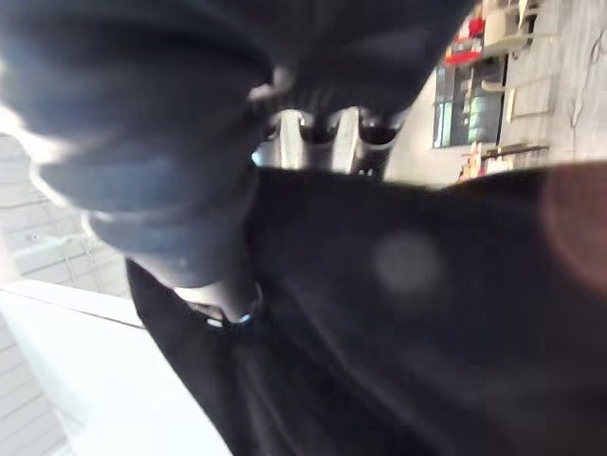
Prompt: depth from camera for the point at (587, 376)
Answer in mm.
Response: By my estimate, the point at (587, 376) is 88mm from the camera.

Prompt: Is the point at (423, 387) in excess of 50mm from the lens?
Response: Yes.

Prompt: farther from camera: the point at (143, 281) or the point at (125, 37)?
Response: Between the point at (143, 281) and the point at (125, 37), the more distant from the lens is the point at (143, 281).

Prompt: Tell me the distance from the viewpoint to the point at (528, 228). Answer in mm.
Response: From the lens, the point at (528, 228) is about 98mm away.

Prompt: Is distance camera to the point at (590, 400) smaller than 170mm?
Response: Yes.

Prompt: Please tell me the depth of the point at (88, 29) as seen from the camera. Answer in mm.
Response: The camera sees the point at (88, 29) at a depth of 38mm.

